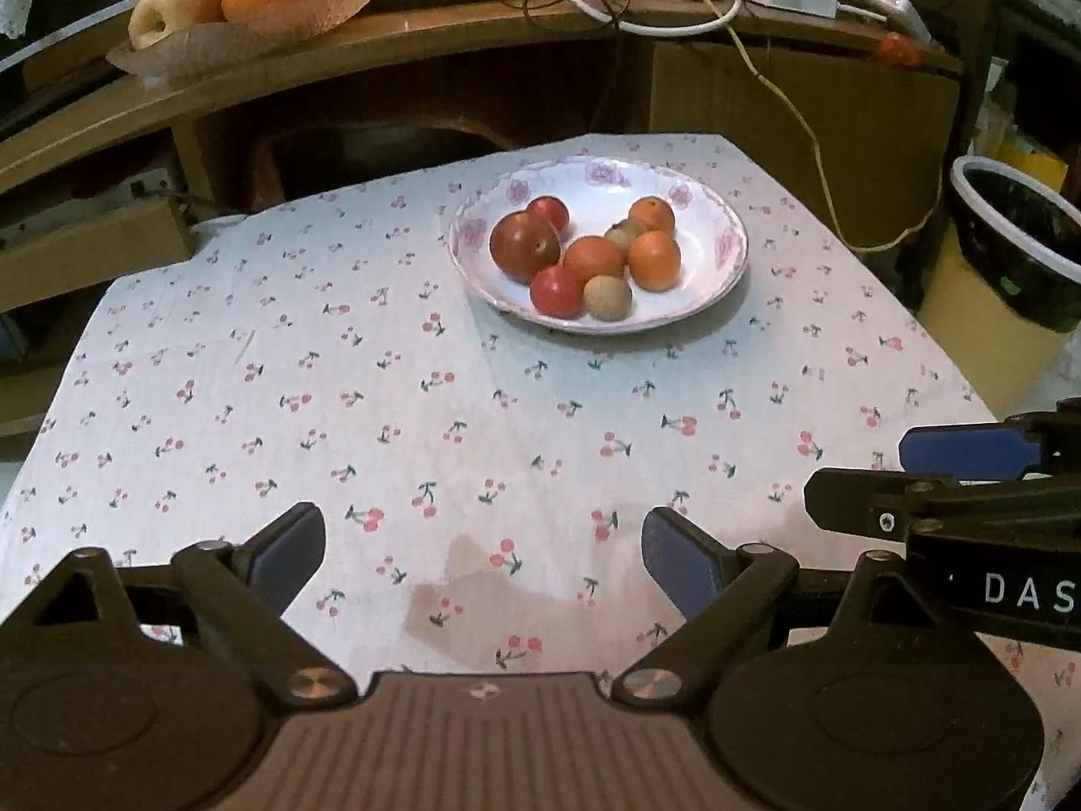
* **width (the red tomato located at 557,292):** 0.029 metres
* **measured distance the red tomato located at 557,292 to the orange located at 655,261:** 0.061 metres
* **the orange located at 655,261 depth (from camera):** 0.305 metres
